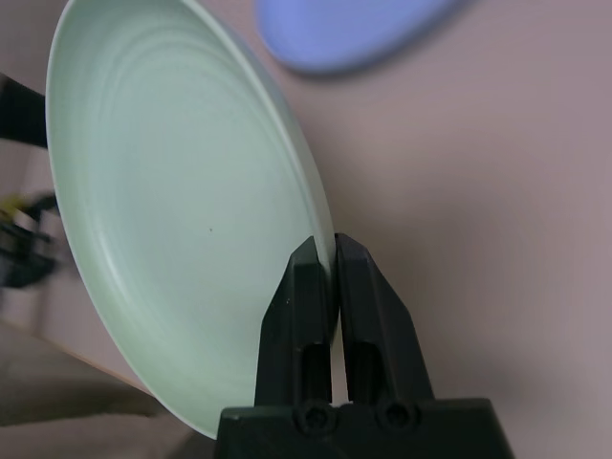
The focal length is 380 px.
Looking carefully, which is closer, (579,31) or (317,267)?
(317,267)

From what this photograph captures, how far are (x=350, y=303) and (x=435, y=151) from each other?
13.0cm

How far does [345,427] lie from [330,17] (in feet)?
0.85

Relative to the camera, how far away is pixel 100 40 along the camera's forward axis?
0.16m

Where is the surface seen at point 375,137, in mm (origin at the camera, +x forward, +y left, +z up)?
(218, -43, 54)

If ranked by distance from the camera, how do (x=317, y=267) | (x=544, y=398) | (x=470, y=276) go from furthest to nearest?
(x=470, y=276) → (x=544, y=398) → (x=317, y=267)

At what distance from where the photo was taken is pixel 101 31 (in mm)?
157

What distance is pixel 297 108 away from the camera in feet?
0.86

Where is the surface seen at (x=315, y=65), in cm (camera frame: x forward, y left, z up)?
(24.6, -0.9, 10.8)

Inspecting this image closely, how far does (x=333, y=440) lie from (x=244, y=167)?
4.33 inches

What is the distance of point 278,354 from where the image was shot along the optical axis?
0.268 ft

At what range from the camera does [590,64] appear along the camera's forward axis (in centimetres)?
15.8

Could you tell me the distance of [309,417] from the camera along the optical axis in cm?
6.5

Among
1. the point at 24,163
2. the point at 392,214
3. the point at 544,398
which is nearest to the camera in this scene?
the point at 544,398

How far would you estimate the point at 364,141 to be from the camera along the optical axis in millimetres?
222

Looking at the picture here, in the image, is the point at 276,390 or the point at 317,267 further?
the point at 317,267

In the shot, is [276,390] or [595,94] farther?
[595,94]

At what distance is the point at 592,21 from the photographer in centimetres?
16.1

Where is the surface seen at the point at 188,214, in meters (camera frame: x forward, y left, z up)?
(0.178, 0.053, 0.007)

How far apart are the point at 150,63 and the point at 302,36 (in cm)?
13.9

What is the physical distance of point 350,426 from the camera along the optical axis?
0.06m

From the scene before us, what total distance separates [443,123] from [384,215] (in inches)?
2.20

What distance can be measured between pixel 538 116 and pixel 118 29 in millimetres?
185
